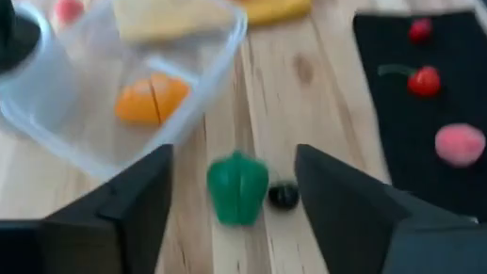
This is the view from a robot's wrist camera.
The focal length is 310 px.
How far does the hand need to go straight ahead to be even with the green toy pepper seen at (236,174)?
10.5 centimeters
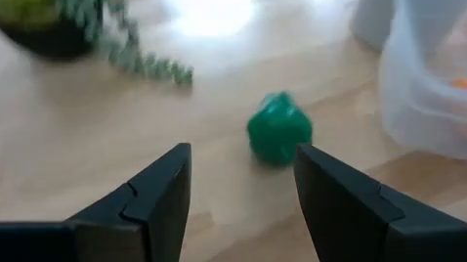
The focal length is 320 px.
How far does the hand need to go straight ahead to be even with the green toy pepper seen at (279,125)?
10.3 centimeters
